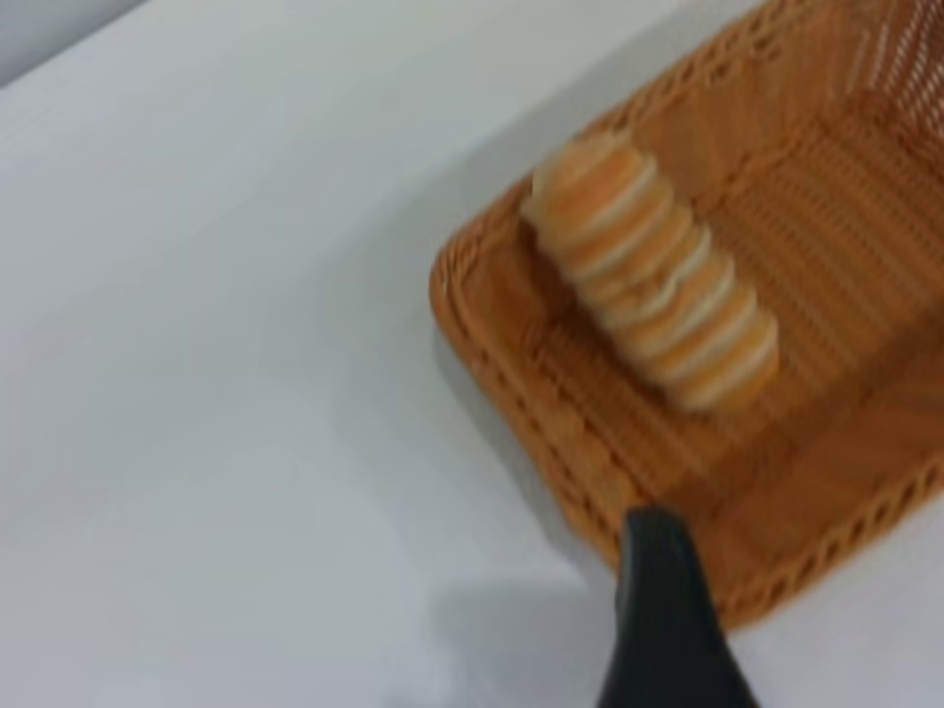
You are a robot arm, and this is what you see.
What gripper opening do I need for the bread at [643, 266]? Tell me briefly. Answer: 6 cm, roughly.
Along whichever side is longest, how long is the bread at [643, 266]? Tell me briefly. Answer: close to 13 cm
